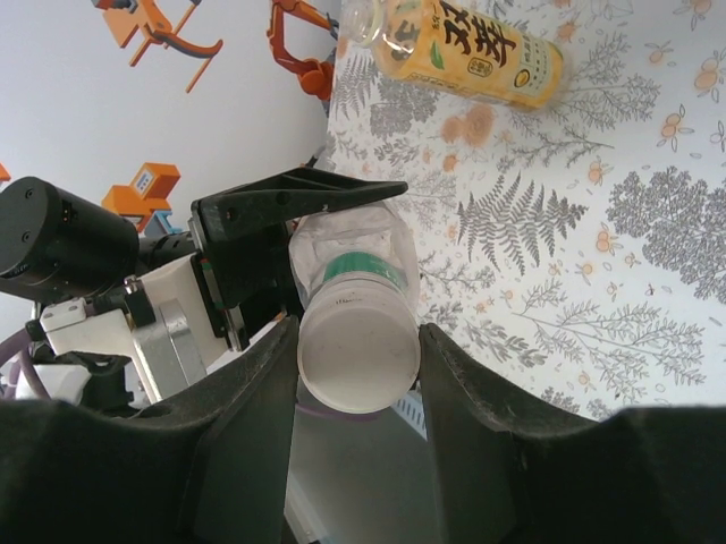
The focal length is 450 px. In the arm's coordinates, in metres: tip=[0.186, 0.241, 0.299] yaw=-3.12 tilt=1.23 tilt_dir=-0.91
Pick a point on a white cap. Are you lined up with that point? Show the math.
White cap: at (355, 357)
Spot straight below the gripper: (360, 327)
Offset right in the picture ~ 0.006 m
Offset up in the picture ~ -0.008 m
Picture right, in the arm's axes = (cos(yaw), sin(yaw)) = (cos(-3.12), sin(-3.12)) = (-1.000, -0.022)
Picture up, in the arm's axes = (-sin(yaw), cos(yaw)) = (0.022, -1.000)
Move = offset right * picture right + offset up * picture up = 0.006 * (-1.000, -0.022) + (-0.008) * (0.022, -1.000) = (-0.006, 0.008) m
Goal = tip + move = (0.186, 0.241) + (-0.006, 0.008) = (0.180, 0.249) m
Distance to move = sqrt((-0.006)**2 + 0.008**2) = 0.010 m
Lined up (within 0.02 m)? 0.010 < 0.02, so yes
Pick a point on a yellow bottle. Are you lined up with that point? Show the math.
Yellow bottle: at (471, 51)
Spot straight below the gripper: (360, 327)
Offset right in the picture ~ -0.113 m (measured in the arm's xy plane; from this camera angle, the point appears right of the landing spot)
Offset up in the picture ~ 0.178 m
Picture right, in the arm's axes = (cos(yaw), sin(yaw)) = (cos(-3.12), sin(-3.12)) = (-1.000, -0.022)
Picture up, in the arm's axes = (-sin(yaw), cos(yaw)) = (0.022, -1.000)
Move = offset right * picture right + offset up * picture up = -0.113 * (-1.000, -0.022) + 0.178 * (0.022, -1.000) = (0.117, -0.176) m
Goal = tip + move = (0.186, 0.241) + (0.117, -0.176) = (0.303, 0.065) m
Distance to move = sqrt(0.117**2 + (-0.176)**2) = 0.211 m
Lined up (within 0.02 m)? 0.211 >= 0.02, so no
